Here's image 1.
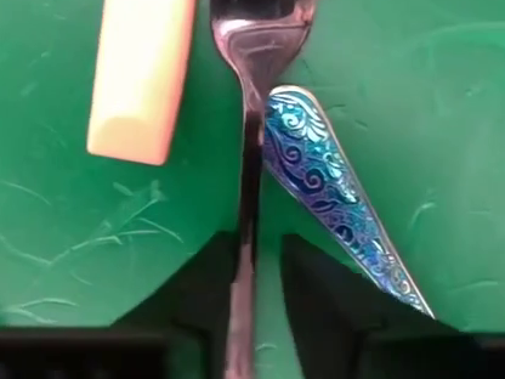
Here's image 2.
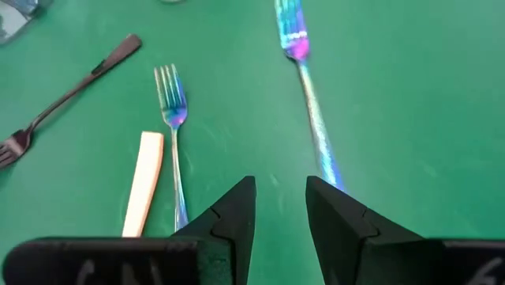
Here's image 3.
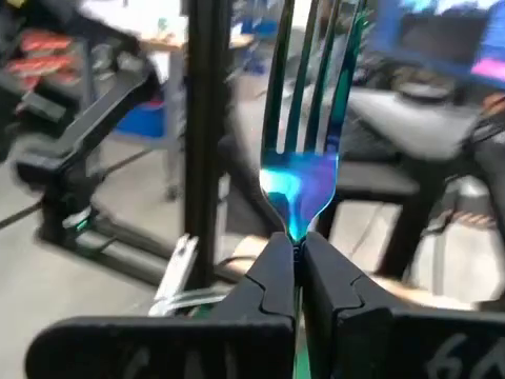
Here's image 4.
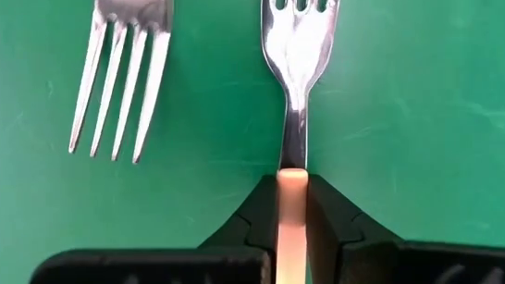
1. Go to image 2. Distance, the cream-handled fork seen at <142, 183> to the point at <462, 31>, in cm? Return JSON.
{"value_cm": 33.4}
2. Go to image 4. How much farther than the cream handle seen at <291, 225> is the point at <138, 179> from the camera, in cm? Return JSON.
{"value_cm": 2.0}
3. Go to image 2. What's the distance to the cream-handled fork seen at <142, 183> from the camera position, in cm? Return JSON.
{"value_cm": 21.6}
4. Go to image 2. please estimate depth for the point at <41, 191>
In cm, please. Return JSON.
{"value_cm": 23.5}
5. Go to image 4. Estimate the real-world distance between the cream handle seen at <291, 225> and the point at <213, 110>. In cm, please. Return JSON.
{"value_cm": 4.8}
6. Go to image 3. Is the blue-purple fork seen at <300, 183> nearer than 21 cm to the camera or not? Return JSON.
{"value": true}
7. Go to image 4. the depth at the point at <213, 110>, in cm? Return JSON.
{"value_cm": 10.8}
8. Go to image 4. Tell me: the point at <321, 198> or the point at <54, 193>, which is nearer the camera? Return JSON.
{"value": "point at <321, 198>"}
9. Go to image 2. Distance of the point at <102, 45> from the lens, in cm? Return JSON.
{"value_cm": 27.0}
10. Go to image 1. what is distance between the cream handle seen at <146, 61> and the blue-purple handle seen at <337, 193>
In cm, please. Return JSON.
{"value_cm": 5.4}
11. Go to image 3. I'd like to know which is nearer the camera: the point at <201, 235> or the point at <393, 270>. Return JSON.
{"value": "point at <201, 235>"}
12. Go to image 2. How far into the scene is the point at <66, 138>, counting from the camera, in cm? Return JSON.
{"value_cm": 24.8}
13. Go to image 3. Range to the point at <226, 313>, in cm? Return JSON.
{"value_cm": 5.9}
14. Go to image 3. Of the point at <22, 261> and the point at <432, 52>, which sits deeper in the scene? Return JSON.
{"value": "point at <22, 261>"}
